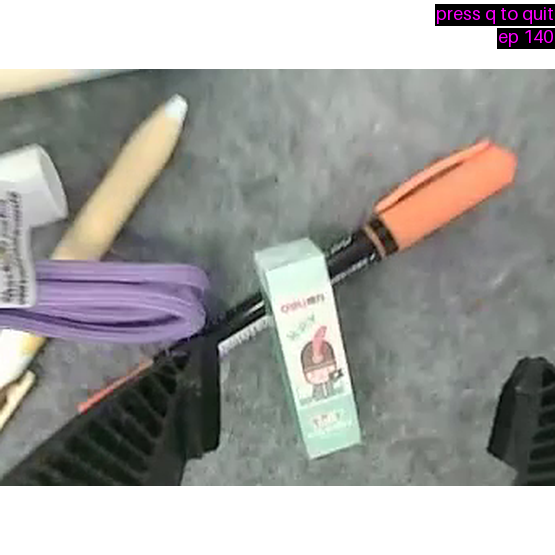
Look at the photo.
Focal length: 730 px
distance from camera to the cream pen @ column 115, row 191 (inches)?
about 7.8 inches
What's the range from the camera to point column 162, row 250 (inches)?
about 8.2 inches
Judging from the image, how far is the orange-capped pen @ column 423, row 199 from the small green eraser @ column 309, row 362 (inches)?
about 2.3 inches
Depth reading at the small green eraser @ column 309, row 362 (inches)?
about 7.7 inches
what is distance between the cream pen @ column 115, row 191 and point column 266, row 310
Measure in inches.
about 2.1 inches
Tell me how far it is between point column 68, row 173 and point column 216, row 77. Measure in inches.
about 1.9 inches
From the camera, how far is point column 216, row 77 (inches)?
about 8.1 inches
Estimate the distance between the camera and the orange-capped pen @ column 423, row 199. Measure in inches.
about 8.2 inches
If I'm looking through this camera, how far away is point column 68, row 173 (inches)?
about 8.0 inches
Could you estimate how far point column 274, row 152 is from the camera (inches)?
about 8.3 inches
